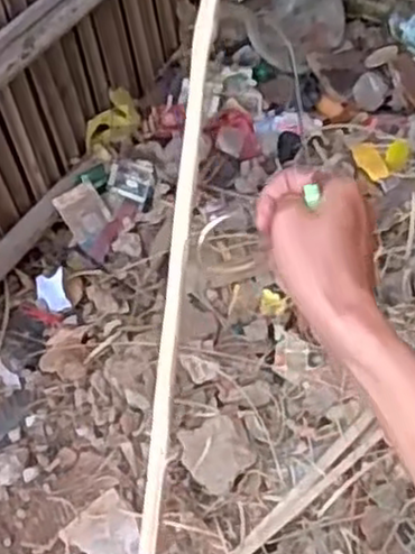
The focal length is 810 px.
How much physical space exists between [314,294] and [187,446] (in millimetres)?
710

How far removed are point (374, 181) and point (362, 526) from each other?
59.9 centimetres

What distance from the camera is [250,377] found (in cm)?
119.2

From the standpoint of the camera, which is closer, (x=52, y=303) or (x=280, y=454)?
(x=280, y=454)

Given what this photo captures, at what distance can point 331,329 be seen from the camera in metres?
0.490

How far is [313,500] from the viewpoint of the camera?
105.8 cm

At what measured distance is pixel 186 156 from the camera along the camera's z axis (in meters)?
0.470

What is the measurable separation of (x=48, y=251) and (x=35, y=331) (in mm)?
187

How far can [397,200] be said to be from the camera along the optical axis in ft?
4.372

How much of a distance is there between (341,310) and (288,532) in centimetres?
64.5

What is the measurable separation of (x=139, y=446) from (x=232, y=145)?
58.0 cm

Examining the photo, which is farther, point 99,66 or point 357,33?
point 357,33

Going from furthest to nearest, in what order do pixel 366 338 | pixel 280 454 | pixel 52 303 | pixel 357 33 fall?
pixel 357 33
pixel 52 303
pixel 280 454
pixel 366 338

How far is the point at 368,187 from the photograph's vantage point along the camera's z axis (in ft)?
4.496

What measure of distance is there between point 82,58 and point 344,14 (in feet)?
1.884

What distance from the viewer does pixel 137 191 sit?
1435 millimetres

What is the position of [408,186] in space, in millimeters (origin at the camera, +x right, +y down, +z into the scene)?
(340, -152, 1357)

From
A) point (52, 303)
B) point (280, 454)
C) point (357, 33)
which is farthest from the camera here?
point (357, 33)

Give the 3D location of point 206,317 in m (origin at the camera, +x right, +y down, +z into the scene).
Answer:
(-0.001, 0.065, 1.274)

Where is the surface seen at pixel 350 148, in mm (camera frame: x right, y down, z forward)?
(253, -227, 1426)

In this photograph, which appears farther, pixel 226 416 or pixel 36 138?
pixel 36 138

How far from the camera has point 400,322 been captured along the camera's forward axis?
3.985 ft

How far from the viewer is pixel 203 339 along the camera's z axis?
1244mm
